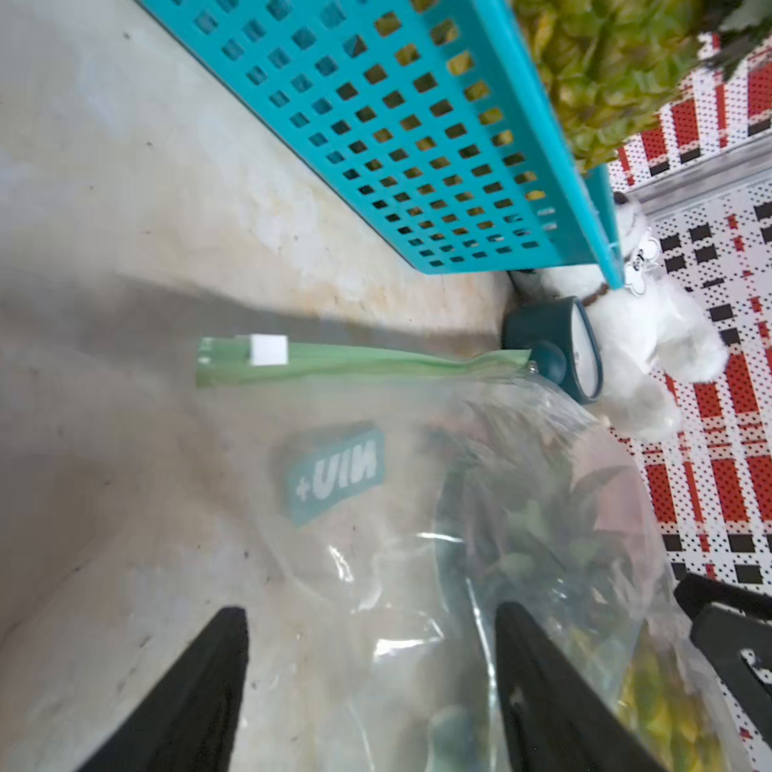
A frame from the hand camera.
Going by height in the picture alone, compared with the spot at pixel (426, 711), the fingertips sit higher.
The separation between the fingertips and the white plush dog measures 407 millimetres.
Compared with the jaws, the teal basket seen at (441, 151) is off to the right.
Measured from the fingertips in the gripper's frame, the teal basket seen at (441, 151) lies 29 millimetres right, 87 millimetres up and 130 millimetres forward.
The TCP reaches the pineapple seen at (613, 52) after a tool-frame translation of 90 millimetres right, 117 millimetres up and 131 millimetres forward.
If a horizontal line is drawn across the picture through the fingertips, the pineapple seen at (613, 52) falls above it.
